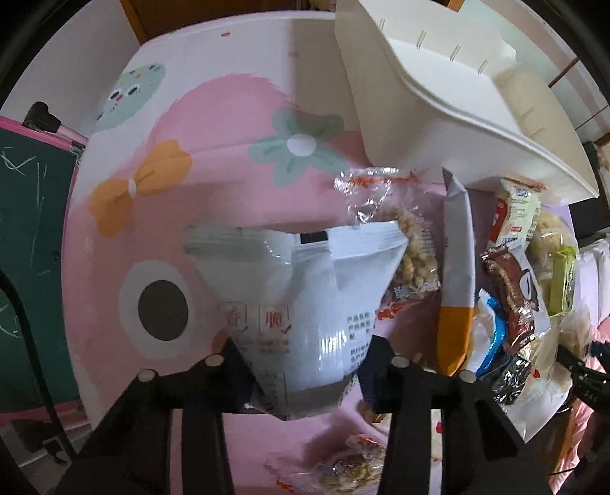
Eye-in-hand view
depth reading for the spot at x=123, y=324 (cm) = 13.2
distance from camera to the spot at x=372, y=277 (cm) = 8.9
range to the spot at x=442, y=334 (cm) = 11.0
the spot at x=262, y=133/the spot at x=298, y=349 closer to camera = spot at x=298, y=349
